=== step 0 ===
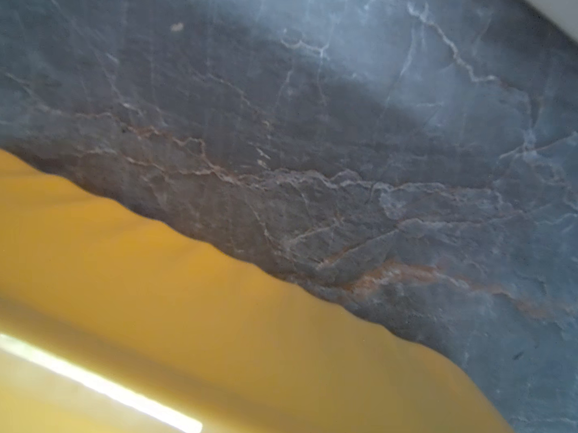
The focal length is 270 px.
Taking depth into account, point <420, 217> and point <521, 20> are 6 cm apart.
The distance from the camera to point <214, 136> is 9 cm.
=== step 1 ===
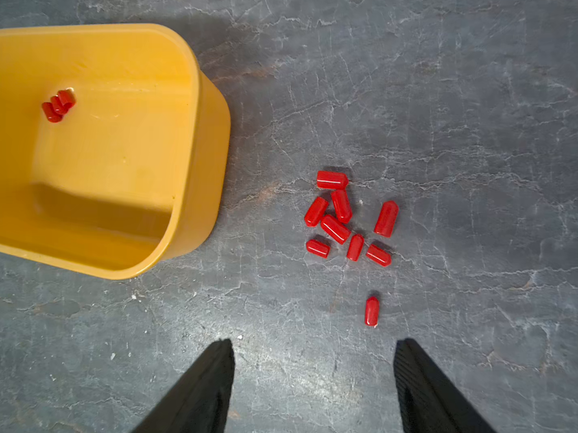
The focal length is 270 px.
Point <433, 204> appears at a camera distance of 19 cm.
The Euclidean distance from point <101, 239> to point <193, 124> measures 17 cm.
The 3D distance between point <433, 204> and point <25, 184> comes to 40 cm.
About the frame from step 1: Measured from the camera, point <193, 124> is 18 cm away.
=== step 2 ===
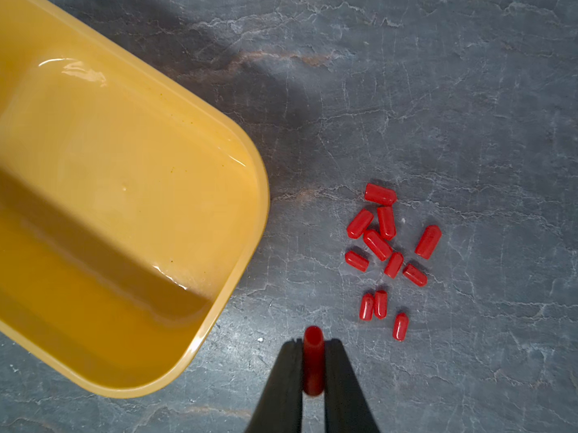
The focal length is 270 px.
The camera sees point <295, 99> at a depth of 21 cm.
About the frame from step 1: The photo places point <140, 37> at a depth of 20 cm.
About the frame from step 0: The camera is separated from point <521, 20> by 8 cm.
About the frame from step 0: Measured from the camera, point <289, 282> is 10 cm away.
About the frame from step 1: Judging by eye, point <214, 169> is 22 cm from the camera.
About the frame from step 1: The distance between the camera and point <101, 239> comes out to 27 cm.
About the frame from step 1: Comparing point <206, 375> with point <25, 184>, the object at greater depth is point <25, 184>.
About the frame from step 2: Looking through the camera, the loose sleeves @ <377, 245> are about 20 cm away.
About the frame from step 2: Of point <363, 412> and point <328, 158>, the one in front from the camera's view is point <363, 412>.
